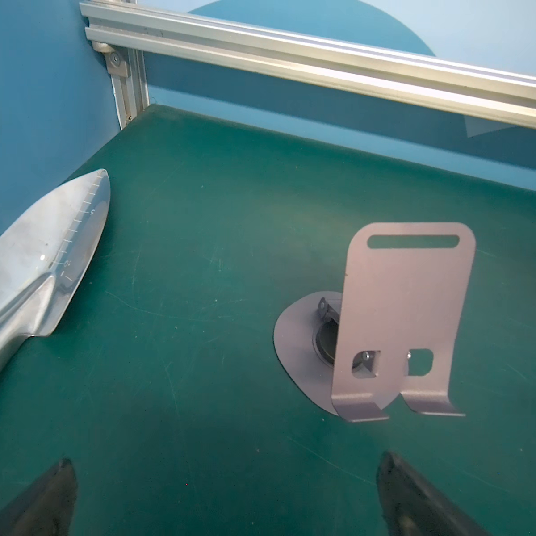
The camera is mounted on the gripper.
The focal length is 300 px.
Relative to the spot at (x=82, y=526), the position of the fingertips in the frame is higher.
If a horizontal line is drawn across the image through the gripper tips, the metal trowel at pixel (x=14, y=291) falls above it.
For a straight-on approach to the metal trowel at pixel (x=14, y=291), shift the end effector 127 mm to the left and 8 mm up.
